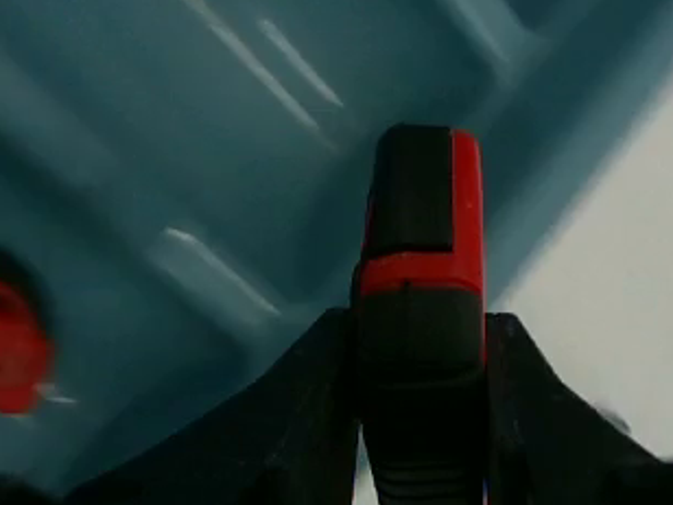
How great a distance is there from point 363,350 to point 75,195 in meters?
0.11

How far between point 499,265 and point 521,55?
7.8 cm

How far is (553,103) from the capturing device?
0.839 ft

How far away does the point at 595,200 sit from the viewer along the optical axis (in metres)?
0.37

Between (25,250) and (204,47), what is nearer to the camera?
(25,250)

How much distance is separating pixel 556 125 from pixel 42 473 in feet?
0.63

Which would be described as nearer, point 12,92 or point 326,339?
point 326,339

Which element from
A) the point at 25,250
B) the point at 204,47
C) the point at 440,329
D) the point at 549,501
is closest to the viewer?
the point at 549,501

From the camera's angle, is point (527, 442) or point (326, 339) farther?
point (326, 339)

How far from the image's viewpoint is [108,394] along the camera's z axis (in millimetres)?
283

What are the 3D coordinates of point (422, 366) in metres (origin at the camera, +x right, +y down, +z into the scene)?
(0.012, 0.016, 0.119)

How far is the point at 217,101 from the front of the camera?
0.28 meters

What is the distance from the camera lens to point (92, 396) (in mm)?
283

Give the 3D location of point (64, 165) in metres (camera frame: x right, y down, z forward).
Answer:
(-0.061, -0.020, 0.203)

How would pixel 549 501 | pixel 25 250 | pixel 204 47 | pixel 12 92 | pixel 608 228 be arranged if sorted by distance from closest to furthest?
pixel 549 501 < pixel 12 92 < pixel 25 250 < pixel 204 47 < pixel 608 228

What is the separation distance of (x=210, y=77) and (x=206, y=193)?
37 mm

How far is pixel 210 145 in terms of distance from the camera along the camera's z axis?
286mm

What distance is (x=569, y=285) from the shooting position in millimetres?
372

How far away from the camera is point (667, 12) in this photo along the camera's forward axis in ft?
0.84

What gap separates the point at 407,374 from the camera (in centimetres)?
12.0

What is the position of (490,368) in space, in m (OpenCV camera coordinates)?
(0.021, 0.015, 0.112)

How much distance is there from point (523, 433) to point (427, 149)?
0.203ft

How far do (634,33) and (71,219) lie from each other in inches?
6.84
